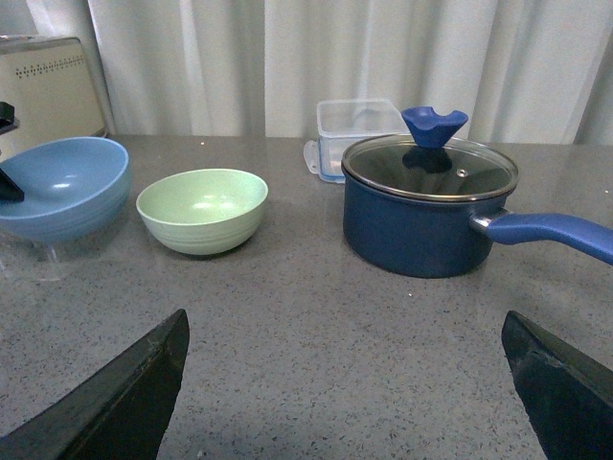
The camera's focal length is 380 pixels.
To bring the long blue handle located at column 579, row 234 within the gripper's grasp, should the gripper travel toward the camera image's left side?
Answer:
no
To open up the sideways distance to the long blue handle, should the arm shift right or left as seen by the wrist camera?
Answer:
left
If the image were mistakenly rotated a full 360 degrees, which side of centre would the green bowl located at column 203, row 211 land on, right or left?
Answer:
left
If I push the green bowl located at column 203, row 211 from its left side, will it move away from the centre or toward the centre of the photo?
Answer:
toward the centre
